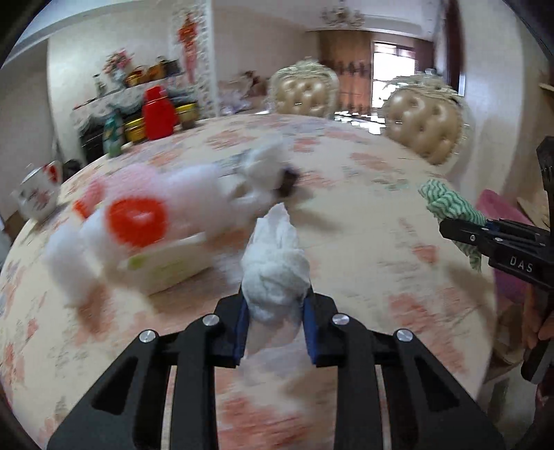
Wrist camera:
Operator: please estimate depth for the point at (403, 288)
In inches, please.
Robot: It's about 7.2 in away.
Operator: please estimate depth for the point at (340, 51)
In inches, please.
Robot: It's about 151.5 in away.
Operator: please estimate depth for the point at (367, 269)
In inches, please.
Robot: It's about 8.2 in away.
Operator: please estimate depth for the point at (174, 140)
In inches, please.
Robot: It's about 27.1 in away.
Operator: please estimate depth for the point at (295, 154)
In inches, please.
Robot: It's about 18.6 in away.
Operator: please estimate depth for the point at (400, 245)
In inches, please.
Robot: It's about 9.1 in away.
